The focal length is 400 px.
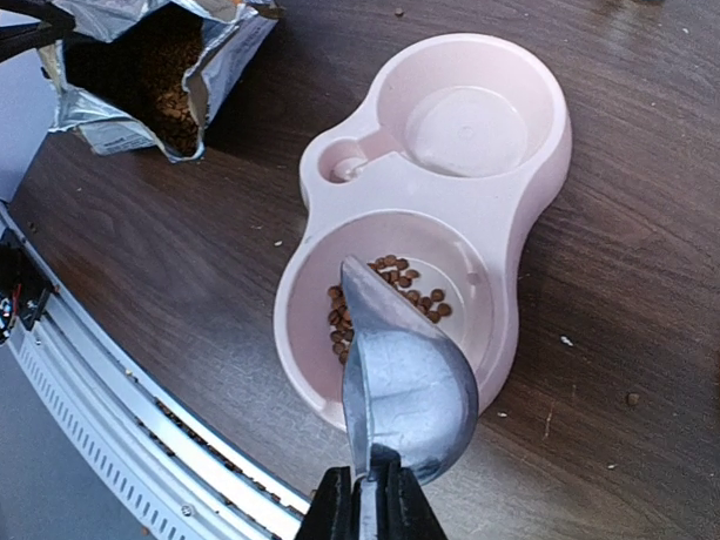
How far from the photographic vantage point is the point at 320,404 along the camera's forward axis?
0.22 meters

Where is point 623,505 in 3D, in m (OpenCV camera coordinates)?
(0.179, 0.160, 0.196)

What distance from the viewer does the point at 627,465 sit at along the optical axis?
8.01 inches

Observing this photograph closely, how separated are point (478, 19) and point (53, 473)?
0.65 meters

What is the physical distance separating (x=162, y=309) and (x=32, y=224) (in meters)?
0.31

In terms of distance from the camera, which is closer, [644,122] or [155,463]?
[644,122]

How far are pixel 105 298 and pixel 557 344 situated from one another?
0.40m

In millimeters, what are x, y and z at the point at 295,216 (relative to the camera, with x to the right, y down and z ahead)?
(-51, -42, 311)

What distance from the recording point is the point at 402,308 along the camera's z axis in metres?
0.12

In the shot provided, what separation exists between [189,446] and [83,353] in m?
0.16

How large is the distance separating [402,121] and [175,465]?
1.094 ft

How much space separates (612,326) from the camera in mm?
231

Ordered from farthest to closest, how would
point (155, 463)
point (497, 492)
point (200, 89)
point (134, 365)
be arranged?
1. point (134, 365)
2. point (155, 463)
3. point (200, 89)
4. point (497, 492)

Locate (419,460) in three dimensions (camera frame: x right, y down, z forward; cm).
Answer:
(1.5, 4.9, 9.4)

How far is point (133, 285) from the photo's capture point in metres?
0.34

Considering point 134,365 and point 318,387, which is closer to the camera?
point 318,387

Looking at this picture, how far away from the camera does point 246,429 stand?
0.908ft

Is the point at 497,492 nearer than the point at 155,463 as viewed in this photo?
Yes

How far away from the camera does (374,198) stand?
24.0 cm

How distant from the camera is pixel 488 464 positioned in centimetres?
23.0

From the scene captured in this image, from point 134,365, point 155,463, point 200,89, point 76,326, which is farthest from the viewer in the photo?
point 76,326

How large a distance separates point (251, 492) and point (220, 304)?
0.15 meters

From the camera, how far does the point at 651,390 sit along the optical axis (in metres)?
0.21
